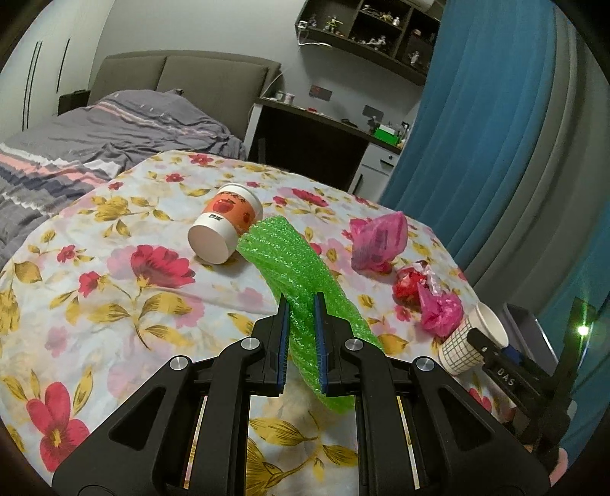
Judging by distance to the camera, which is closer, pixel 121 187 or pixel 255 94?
pixel 121 187

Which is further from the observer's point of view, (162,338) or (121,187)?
(121,187)

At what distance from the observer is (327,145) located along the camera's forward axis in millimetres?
1414

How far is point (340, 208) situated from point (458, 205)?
1.764 ft

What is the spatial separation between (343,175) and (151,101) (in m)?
1.434

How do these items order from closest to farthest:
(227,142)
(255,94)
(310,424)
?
(310,424) < (227,142) < (255,94)

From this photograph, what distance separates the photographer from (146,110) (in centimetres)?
106.7

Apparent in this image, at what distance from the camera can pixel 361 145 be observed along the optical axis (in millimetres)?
1306

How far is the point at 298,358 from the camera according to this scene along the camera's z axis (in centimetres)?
11.4

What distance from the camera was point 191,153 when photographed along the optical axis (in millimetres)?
520

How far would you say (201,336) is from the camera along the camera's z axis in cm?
17.5

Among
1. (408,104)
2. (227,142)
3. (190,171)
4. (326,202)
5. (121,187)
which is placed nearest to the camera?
(121,187)

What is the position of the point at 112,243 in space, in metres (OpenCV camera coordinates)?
(-0.226, 0.000, 0.209)

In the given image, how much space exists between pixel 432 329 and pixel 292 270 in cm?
24.6

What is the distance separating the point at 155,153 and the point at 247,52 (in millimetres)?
1306

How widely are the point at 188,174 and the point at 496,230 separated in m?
0.819

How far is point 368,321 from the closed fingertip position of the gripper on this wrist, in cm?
16.0

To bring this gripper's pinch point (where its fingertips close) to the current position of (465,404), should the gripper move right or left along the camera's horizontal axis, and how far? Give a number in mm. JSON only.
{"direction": "right", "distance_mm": 50}

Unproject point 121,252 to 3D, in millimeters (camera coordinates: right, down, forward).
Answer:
(-206, 11, 205)

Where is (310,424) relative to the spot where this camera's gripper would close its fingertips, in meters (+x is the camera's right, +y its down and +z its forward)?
(0.007, 0.107, 0.010)

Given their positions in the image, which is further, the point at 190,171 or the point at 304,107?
the point at 304,107

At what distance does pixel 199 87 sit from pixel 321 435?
186.2cm

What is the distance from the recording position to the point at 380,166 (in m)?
1.326

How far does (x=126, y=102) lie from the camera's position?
3.326ft

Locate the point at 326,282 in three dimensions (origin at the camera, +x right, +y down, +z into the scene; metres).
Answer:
(0.014, 0.022, 0.129)

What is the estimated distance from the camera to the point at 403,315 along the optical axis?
0.932ft

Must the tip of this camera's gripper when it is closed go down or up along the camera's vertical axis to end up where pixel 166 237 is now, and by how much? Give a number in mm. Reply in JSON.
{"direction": "up", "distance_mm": 42}
